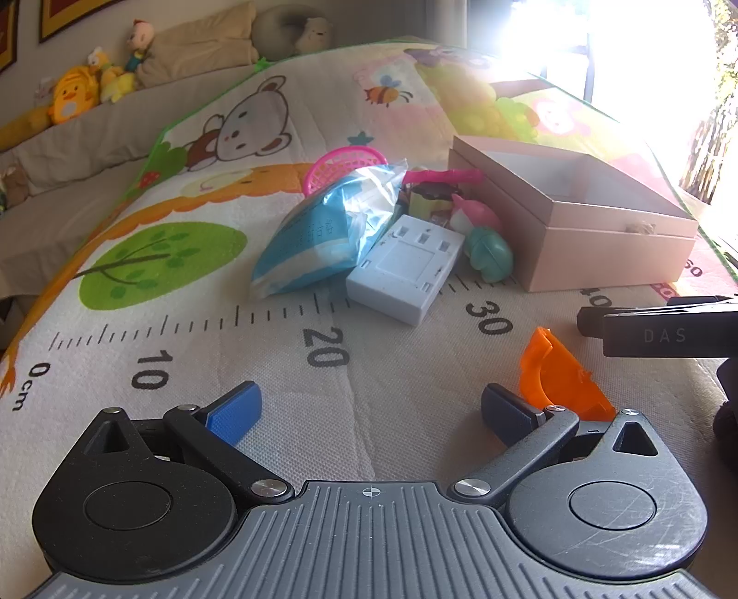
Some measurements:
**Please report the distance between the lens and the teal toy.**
Approx. 8.2 inches

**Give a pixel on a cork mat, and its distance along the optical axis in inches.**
Not in the image

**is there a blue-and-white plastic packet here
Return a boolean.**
True

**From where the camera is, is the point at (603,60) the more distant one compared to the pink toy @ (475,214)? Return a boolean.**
True

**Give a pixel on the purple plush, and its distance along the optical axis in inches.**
Can't see any purple plush

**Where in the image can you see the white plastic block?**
(405,270)

